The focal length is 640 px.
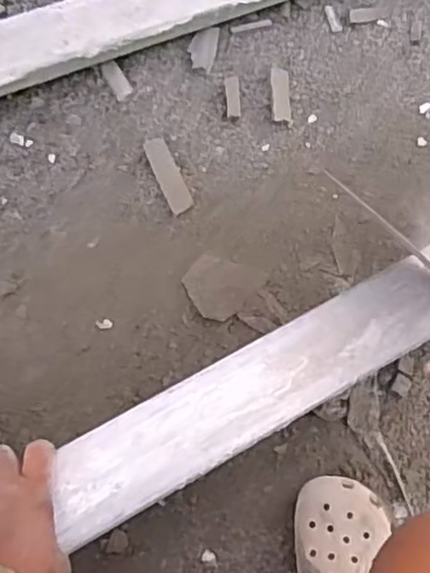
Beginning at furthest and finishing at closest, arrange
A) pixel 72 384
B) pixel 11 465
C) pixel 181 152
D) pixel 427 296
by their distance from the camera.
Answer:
pixel 181 152 > pixel 72 384 > pixel 427 296 > pixel 11 465

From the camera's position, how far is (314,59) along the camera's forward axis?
918 millimetres

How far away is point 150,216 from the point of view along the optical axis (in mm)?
845

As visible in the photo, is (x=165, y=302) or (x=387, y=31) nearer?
(x=165, y=302)

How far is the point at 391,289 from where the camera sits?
607 mm

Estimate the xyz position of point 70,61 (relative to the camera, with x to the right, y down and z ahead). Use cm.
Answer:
(-18.4, -29.0, 83.8)

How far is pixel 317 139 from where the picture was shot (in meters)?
0.88

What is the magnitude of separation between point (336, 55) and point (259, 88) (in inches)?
5.11

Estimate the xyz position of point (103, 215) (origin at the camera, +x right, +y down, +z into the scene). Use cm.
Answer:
(-14.3, -9.4, 85.1)

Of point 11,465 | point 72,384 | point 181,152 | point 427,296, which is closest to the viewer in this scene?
point 11,465

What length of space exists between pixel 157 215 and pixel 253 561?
437mm

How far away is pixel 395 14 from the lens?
0.94 m

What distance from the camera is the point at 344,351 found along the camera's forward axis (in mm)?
581

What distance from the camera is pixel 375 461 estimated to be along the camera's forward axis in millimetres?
743

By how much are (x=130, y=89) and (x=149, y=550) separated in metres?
0.59

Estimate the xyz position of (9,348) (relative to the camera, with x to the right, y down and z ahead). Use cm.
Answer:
(-24.5, 7.4, 80.5)

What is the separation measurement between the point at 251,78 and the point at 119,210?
27.1 centimetres

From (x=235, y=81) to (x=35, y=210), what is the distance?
32.7cm

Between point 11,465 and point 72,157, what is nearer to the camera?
point 11,465

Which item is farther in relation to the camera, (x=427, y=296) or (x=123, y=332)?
(x=123, y=332)

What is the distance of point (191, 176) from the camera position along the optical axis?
859mm

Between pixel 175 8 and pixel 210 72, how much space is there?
0.315ft

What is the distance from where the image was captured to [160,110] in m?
0.89
